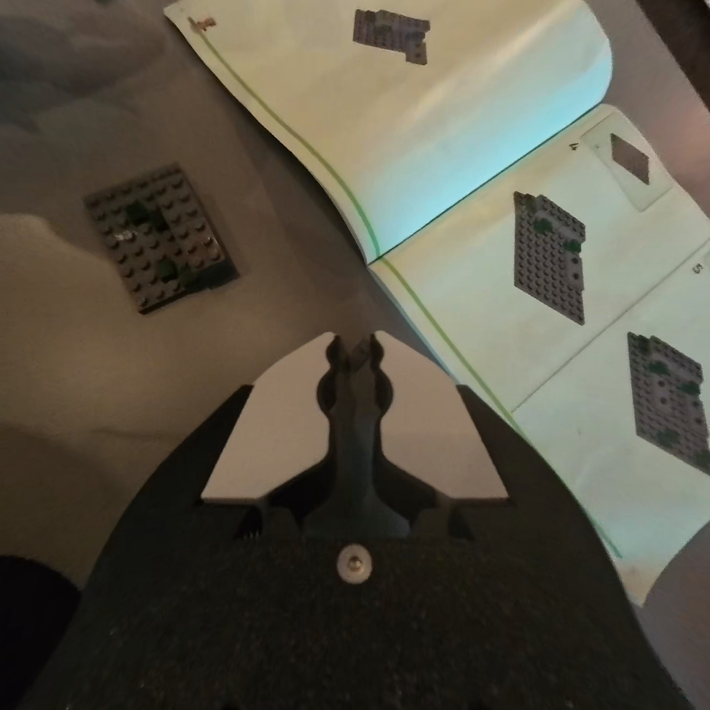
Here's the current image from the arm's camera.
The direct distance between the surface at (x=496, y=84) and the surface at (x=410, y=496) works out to 7.7 inches.
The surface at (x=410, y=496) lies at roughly 2.7 inches from the camera.
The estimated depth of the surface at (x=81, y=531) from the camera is 5.0 inches.
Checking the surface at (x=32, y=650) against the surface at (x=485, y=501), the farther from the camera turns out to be the surface at (x=32, y=650).
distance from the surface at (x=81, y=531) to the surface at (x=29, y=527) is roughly 0.8 inches
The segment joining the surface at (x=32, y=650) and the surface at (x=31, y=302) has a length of 5.5 inches.
